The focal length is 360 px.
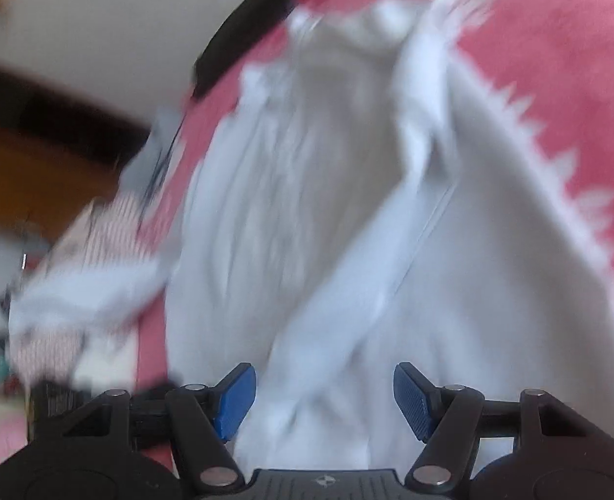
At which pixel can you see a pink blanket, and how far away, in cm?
(599, 76), 13.0 cm

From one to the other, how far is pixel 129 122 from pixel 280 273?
197.5 cm

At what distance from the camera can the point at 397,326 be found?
0.630 ft

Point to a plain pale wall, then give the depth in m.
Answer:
[110,17], 1.189 m

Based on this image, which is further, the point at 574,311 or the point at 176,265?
the point at 176,265

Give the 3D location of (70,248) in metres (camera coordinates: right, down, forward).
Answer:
(-0.466, -0.013, 0.602)

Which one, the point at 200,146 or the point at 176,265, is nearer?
the point at 176,265

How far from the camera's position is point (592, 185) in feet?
0.41

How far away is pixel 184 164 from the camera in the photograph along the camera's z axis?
59.5 centimetres

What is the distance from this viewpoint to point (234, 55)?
0.60m

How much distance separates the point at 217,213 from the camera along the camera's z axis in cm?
40.8

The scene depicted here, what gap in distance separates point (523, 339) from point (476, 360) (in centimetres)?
2.5

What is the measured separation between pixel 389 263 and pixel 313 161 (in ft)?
0.42

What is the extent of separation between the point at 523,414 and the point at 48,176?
2530mm

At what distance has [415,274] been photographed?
193 millimetres

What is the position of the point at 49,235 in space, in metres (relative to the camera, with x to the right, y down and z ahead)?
(-1.450, -0.115, 1.665)

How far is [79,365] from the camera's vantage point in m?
0.47

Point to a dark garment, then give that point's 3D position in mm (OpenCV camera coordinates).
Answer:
(242, 32), at (-125, -412, 587)

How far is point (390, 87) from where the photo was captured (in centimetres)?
24.1

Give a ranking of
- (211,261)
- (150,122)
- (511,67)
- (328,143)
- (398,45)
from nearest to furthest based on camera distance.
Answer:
(511,67) < (398,45) < (328,143) < (211,261) < (150,122)
